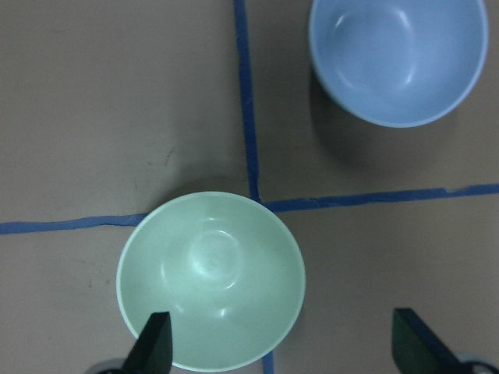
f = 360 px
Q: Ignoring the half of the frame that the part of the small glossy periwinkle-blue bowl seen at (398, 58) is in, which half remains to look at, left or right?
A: left
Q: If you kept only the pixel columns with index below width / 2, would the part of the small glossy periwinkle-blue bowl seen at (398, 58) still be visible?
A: no
